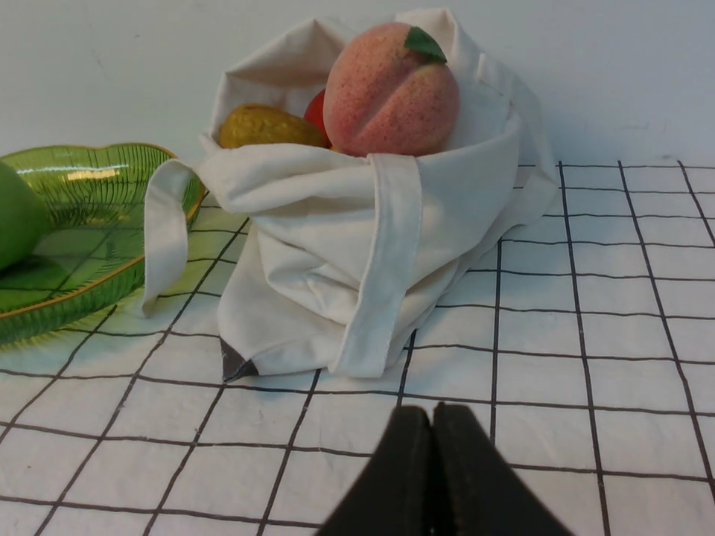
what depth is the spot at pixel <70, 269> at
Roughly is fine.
20 in

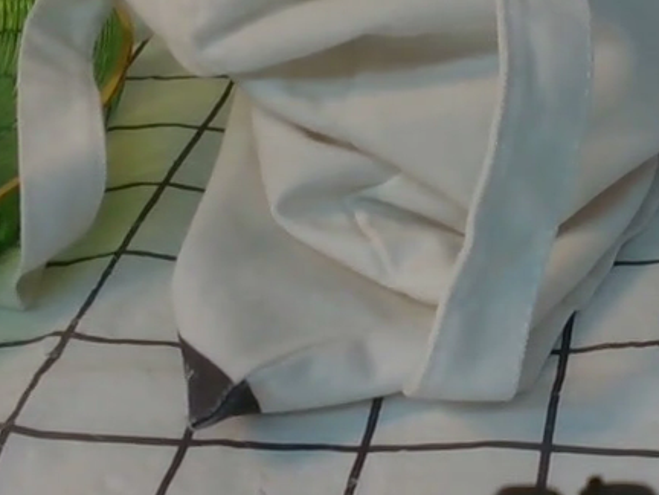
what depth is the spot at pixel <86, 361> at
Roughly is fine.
16 in

